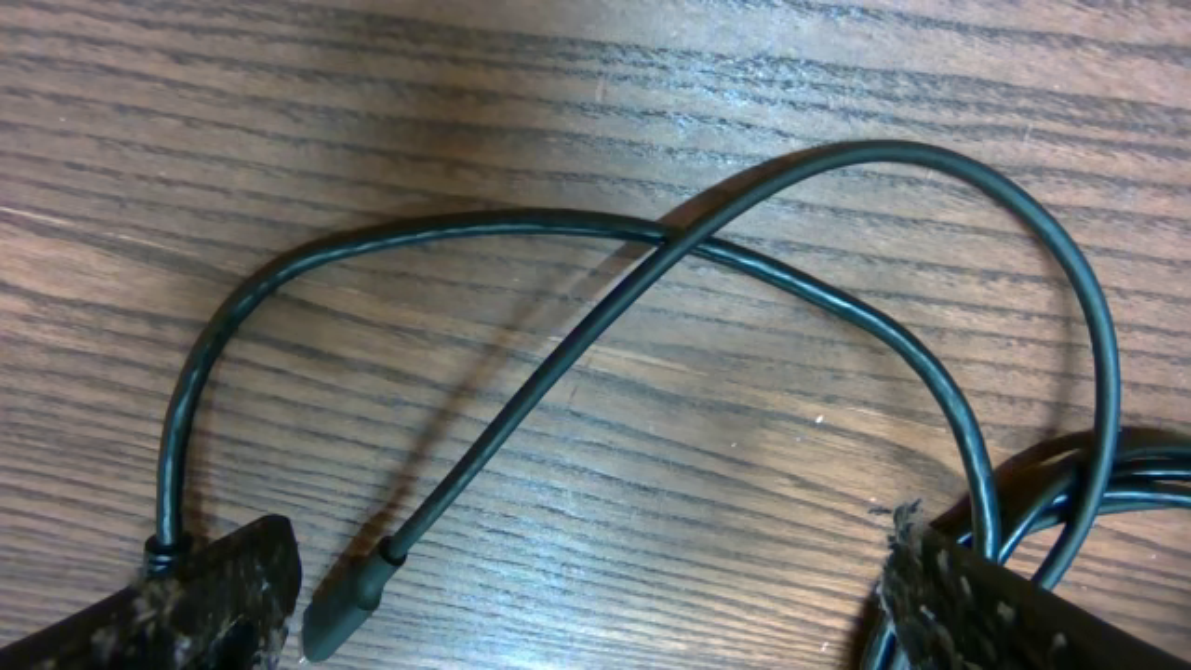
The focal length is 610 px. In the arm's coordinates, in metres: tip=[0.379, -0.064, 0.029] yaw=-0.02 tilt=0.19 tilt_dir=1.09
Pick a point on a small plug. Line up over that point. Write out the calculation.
Small plug: at (341, 607)
Where the gripper would land: (579, 447)
Gap right in the image: about -0.050 m
Gap up in the image: about -0.030 m
Image right, in the arm's axes = (cos(yaw), sin(yaw)) = (cos(-0.02), sin(-0.02)) = (1.000, -0.020)
Image up, in the arm's axes = (-sin(yaw), cos(yaw)) = (0.020, 1.000)
Move = gap right * image right + gap up * image up = -0.050 * (1.000, -0.020) + (-0.030) * (0.020, 1.000) = (-0.051, -0.029) m
Target = tip + move = (0.379, -0.064) + (-0.051, -0.029) = (0.328, -0.093) m
Length of the move = sqrt((-0.051)^2 + (-0.029)^2) = 0.059 m
Lined up to begin with (within 0.02 m)? 0.059 >= 0.02, so no
